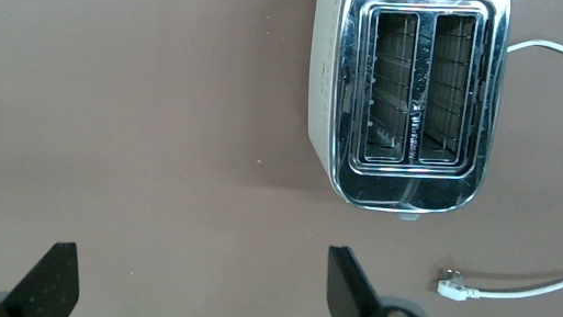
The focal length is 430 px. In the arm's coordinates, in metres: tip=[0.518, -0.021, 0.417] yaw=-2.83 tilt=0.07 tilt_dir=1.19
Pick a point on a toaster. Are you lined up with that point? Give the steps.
Toaster: pixel (413, 93)
Going straight down, the gripper lands at: (236, 92)
Offset right in the image ≈ 0.171 m
Offset up in the image ≈ 0.024 m
Image right, in the arm's axes = (cos(yaw), sin(yaw)) = (cos(-2.83), sin(-2.83)) = (-0.952, -0.307)
Image up, in the arm's axes = (-sin(yaw), cos(yaw)) = (0.307, -0.952)
Move = offset right × image right + offset up × image up = 0.171 × (-0.952, -0.307) + 0.024 × (0.307, -0.952) = (-0.155, -0.075) m
Goal = tip + move = (0.518, -0.021) + (-0.155, -0.075) = (0.363, -0.096) m
Length of the move = √((-0.155)² + (-0.075)²) = 0.172 m
Lined up (within 0.02 m)? 0.172 ≥ 0.02, so no
